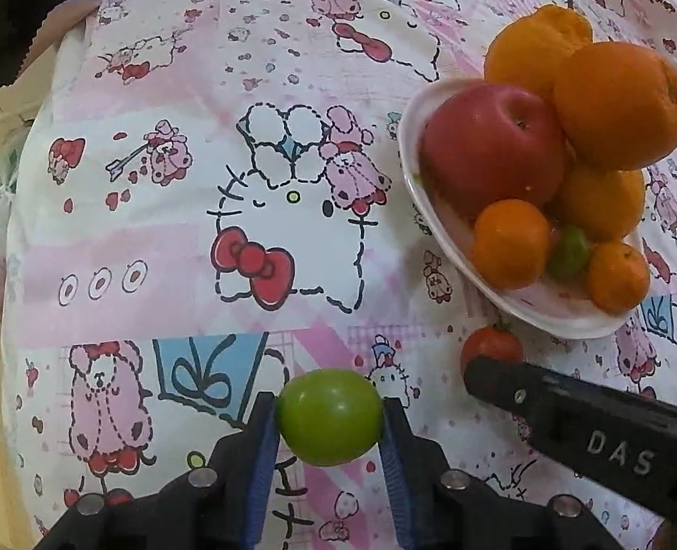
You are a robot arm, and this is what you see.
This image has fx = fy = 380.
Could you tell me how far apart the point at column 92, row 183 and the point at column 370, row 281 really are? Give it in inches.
6.6
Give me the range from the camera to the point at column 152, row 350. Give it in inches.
6.1
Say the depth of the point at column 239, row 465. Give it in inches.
3.2
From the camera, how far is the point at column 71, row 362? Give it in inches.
5.8
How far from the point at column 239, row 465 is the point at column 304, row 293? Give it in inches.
4.0
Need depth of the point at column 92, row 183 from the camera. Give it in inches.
7.2
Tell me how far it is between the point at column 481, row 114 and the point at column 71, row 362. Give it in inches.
9.4
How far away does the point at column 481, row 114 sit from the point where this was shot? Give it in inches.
6.9
